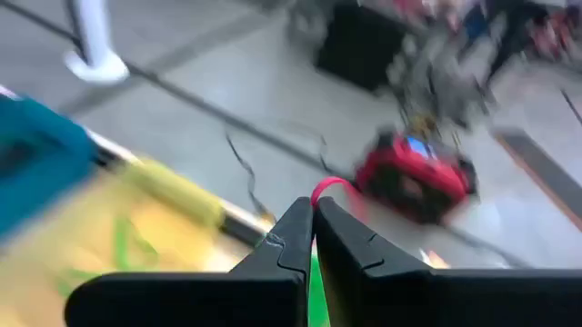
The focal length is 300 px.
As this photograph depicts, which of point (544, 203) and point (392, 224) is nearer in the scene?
point (392, 224)

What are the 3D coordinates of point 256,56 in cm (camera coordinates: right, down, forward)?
(-26.7, -85.1, 240.7)

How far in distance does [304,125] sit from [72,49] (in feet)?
5.079

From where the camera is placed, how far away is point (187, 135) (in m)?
1.613

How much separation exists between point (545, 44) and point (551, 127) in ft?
2.972

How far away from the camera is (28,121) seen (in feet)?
1.241

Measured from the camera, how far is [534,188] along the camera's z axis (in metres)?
2.165

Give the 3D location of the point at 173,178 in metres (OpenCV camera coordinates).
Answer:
(-0.134, 0.020, 0.341)

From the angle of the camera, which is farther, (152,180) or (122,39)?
(122,39)

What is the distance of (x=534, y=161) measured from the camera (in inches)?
95.89

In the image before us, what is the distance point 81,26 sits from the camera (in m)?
1.554

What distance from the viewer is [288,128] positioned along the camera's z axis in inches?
74.35

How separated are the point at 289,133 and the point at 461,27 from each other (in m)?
2.020

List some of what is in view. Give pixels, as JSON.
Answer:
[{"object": "red rubber band", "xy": [324, 188]}]

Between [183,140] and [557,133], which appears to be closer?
[183,140]

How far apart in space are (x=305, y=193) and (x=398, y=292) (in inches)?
59.91

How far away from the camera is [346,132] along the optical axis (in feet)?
6.660

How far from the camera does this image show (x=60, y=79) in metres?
1.642
